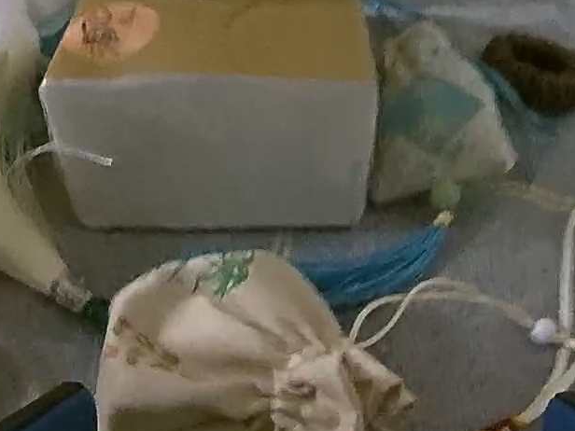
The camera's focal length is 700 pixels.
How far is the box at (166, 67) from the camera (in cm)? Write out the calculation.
Actual size ≈ 9.3 cm
Opposite edges: (48, 70), (374, 64)
Size in the image = sqrt((374 - 48)^2 + (70 - 64)^2) = 326 px
Depth = focal length * actual size / size in the image = 700 * 9.3 / 326 = 20.0 cm
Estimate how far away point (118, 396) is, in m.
0.152
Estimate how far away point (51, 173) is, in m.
0.236
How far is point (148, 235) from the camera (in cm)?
22.3
